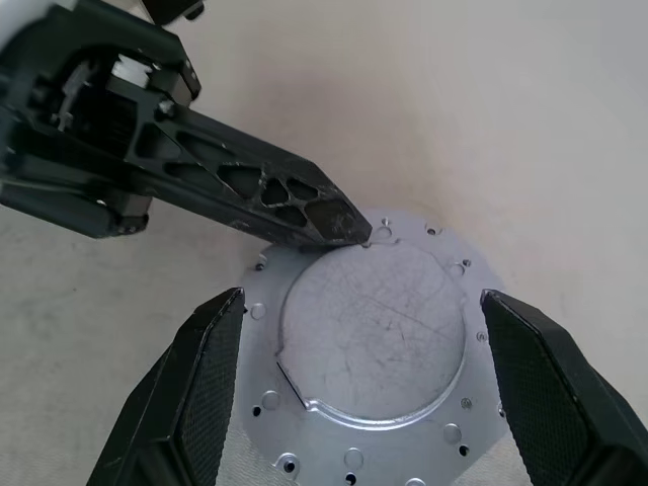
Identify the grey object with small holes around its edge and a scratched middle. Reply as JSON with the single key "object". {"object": "round metal plate"}
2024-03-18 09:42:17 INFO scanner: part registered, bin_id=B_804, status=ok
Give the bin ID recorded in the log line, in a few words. B_804
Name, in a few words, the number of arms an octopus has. eight arms
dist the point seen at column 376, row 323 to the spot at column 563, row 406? around 4.8 cm
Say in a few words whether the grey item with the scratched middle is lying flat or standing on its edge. lying flat
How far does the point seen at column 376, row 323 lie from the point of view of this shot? around 10.7 cm
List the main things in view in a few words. metal disc, black robot arm, gripper jaws, pale surface
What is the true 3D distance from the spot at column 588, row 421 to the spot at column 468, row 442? around 4.8 cm
